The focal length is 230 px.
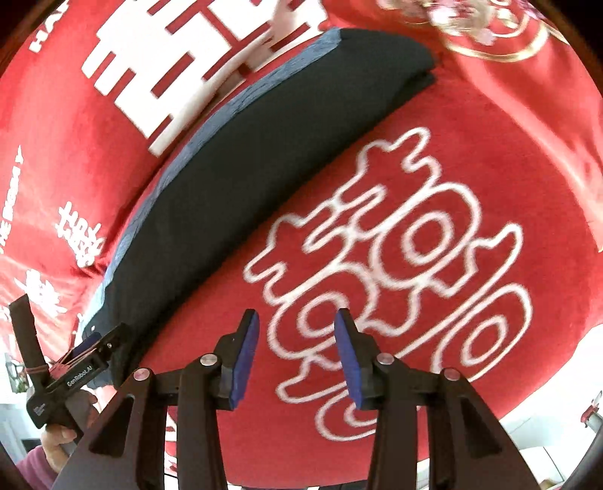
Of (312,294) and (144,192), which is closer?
(312,294)

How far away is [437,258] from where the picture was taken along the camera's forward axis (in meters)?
0.119

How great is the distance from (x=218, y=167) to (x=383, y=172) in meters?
0.139

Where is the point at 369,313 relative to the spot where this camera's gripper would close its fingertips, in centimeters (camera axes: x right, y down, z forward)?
(4.3, -0.1, 0.4)

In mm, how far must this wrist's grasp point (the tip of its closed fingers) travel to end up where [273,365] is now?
54

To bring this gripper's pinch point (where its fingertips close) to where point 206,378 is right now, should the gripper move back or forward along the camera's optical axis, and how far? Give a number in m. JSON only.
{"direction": "back", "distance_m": 0.062}

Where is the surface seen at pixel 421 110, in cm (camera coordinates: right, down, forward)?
(9.5, -11.1, 13.3)

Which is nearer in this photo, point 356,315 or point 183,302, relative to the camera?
point 356,315

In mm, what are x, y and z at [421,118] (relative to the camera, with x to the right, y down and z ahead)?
(93, -102, 133)

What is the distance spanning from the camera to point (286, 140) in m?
0.166

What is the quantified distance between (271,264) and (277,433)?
5.43 inches

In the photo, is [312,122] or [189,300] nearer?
[312,122]

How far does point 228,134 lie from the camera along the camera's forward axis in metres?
0.191

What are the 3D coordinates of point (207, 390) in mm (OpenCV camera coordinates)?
(-29, 44, 63)

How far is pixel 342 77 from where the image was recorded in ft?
0.493

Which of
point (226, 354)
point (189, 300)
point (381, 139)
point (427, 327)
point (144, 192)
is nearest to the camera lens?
point (226, 354)

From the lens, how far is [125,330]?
0.670 ft

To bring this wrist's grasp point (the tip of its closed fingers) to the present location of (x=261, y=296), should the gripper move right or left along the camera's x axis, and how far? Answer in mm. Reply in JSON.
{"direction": "left", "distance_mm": 27}

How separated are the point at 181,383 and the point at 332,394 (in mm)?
108

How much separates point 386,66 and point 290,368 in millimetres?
251

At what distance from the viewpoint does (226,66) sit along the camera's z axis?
21.5 cm

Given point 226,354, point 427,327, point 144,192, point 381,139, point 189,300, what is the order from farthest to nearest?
point 144,192, point 189,300, point 381,139, point 427,327, point 226,354

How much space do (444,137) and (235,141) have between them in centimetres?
17.2

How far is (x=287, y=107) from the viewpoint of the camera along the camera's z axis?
168mm

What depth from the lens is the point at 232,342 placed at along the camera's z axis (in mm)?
90

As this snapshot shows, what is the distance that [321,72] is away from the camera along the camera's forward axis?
6.23 inches
